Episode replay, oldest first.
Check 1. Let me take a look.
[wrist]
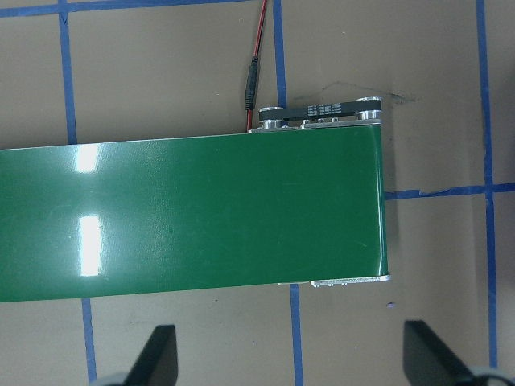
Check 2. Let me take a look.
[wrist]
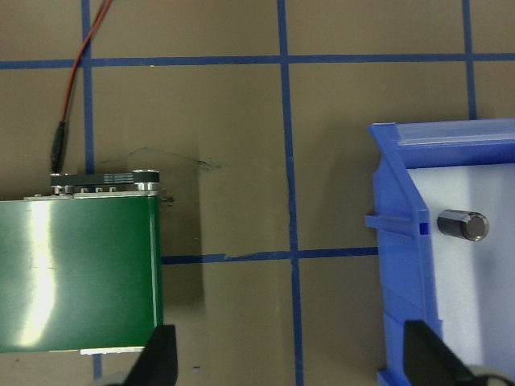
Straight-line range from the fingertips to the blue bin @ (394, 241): 10.6 inches.
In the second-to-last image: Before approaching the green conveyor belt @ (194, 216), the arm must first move 3.0 inches left and 0.6 inches up.
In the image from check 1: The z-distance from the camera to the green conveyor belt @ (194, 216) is 14.5 inches.
